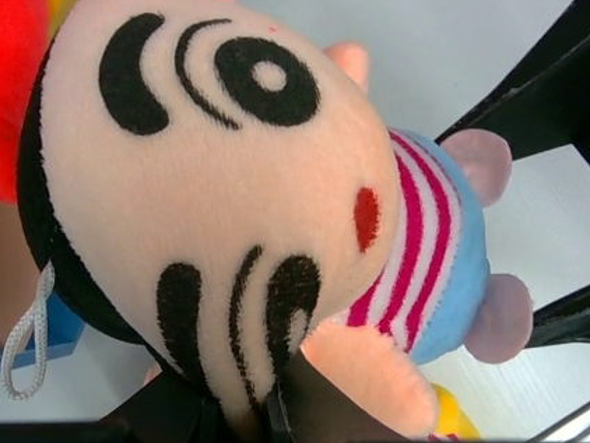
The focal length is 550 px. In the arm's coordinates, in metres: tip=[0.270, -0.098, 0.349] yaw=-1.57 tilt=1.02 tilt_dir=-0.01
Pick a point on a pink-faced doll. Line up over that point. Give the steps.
Pink-faced doll: pixel (234, 217)
Spot straight below the gripper: (244, 329)
Error right in the picture ≈ -0.001 m
Error up in the picture ≈ 0.017 m
Picture right, in the arm's axes = (cos(yaw), sin(yaw)) = (cos(-1.57), sin(-1.57)) = (0.001, -1.000)
Picture up, in the arm's axes = (-sin(yaw), cos(yaw)) = (1.000, 0.001)
Move = error right · picture right + error up · picture up = -0.001 · (0.001, -1.000) + 0.017 · (1.000, 0.001) = (0.017, 0.001) m
Target = tip + move = (0.270, -0.098) + (0.017, 0.001) = (0.287, -0.097) m
Length of the move = √(0.017² + 0.001²) = 0.017 m
Lined up before moving (within 0.02 m)? 0.017 < 0.02, so yes
